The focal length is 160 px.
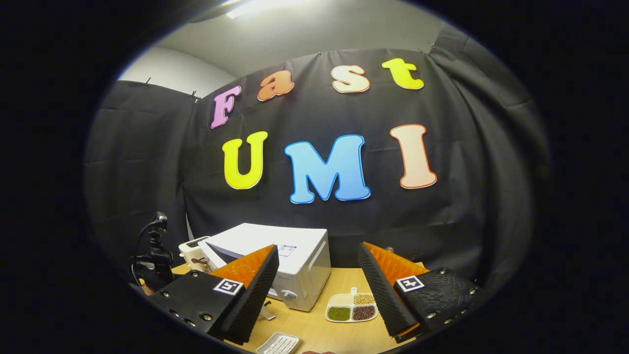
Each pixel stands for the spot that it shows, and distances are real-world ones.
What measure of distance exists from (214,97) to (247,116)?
497 mm

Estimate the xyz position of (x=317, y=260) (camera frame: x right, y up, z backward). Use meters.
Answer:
(0.004, -0.277, -0.420)

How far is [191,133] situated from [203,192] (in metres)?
0.531

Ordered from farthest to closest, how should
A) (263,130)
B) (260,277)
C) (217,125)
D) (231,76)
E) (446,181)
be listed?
(231,76) → (217,125) → (263,130) → (446,181) → (260,277)

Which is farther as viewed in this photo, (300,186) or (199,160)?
(199,160)

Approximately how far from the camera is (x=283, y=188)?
68.1 cm

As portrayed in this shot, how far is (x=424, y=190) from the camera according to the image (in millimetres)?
518

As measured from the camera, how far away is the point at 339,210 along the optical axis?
619 mm

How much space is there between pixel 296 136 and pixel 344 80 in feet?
1.303

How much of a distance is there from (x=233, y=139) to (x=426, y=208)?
1.011m

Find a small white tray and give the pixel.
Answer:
(279,343)

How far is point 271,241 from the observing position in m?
0.463

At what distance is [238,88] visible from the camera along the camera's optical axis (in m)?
0.755

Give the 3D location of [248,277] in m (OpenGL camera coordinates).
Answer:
(-0.046, -0.076, -0.081)

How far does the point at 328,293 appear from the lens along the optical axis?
424 mm

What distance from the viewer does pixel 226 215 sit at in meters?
0.766

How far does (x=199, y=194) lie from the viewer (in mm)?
803

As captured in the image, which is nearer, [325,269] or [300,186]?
[325,269]
